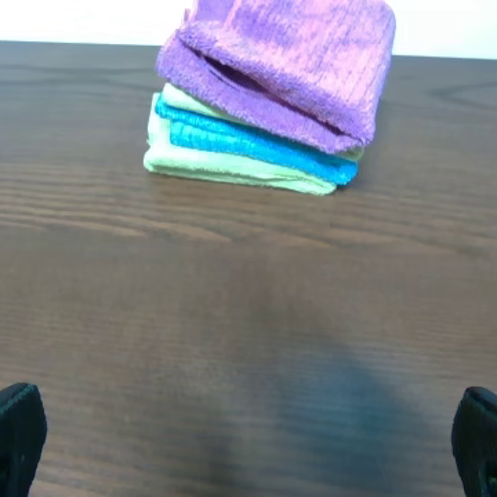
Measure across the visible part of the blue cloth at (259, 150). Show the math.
Real size ≈ 14.2 cm
Edge pixels: (172, 122), (349, 180)
Size in the image = √((349 - 172)² + (180 - 122)²) = 186 px
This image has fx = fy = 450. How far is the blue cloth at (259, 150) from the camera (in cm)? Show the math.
Distance from the camera = focal length × real size / size in the image = 450 × 14.2 / 186 = 34.4 cm
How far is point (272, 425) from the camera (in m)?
0.228
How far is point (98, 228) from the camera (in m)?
0.332
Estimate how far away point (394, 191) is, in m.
0.364
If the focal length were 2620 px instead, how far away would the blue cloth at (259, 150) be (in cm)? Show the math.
Distance from the camera = focal length × real size / size in the image = 2620 × 14.2 / 186 = 200.0 cm
